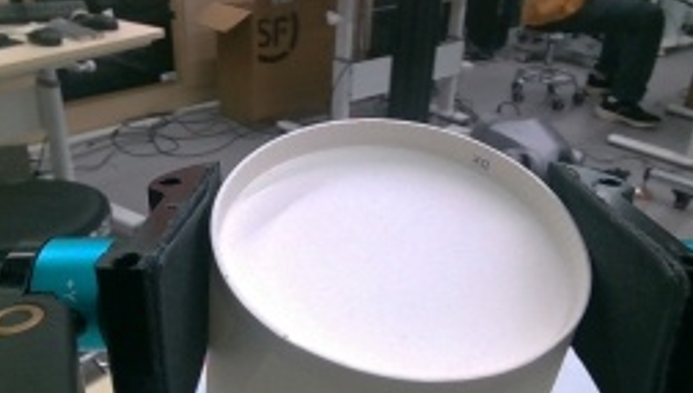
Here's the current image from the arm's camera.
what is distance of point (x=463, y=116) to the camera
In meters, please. It's roughly 2.911 m from the lens.
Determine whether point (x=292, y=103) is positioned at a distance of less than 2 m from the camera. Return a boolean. false
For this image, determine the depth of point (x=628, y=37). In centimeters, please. Its depth is about 289.5 cm.
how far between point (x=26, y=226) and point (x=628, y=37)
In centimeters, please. I get 278.7 cm.
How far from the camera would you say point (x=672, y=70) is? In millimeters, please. 3919 mm, roughly.
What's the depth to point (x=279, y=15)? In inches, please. Roughly 100.4 in from the viewpoint.
